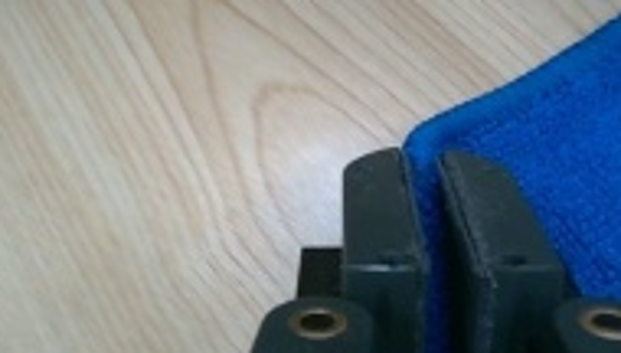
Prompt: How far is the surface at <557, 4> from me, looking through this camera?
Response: 5.5 inches

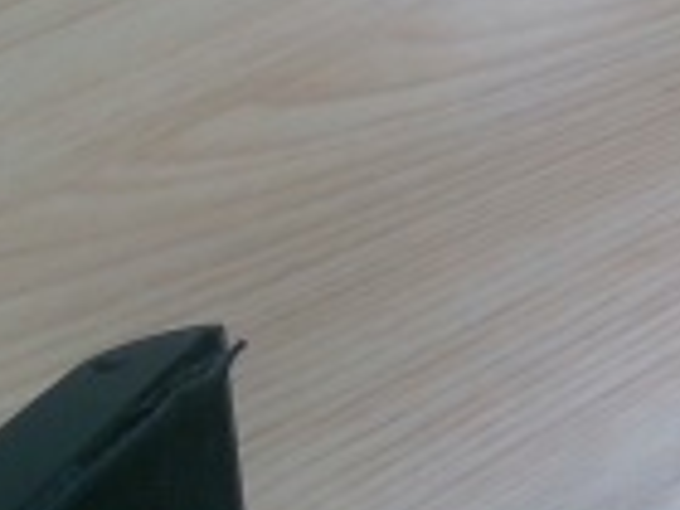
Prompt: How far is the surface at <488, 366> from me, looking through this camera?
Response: 6.5 inches

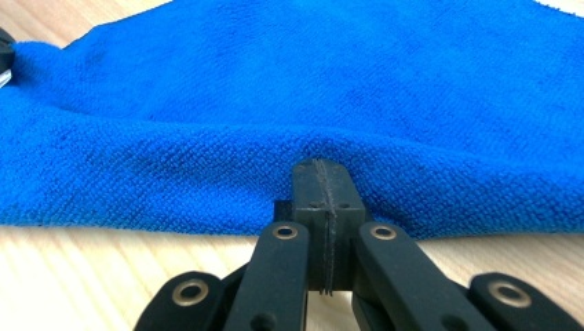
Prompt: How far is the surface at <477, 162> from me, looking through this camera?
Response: 3.4 inches

